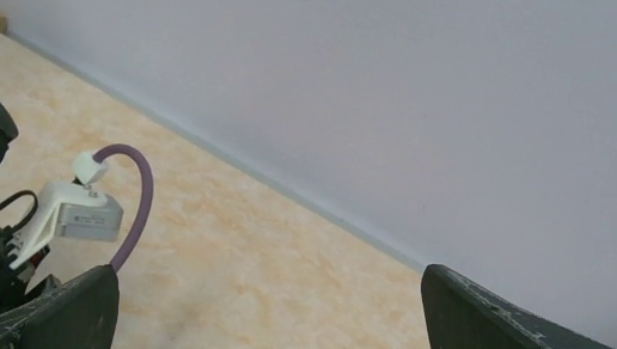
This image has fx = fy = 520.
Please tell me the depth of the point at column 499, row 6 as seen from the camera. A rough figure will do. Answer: Approx. 49 centimetres.
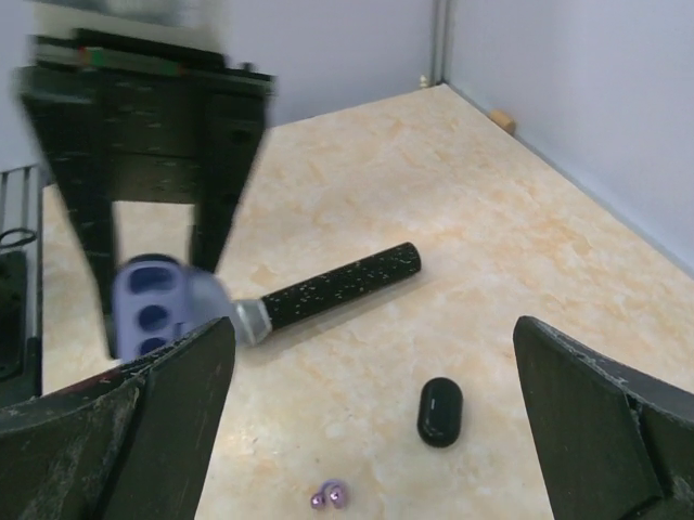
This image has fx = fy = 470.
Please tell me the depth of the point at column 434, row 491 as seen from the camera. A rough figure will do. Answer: Approx. 39 centimetres.
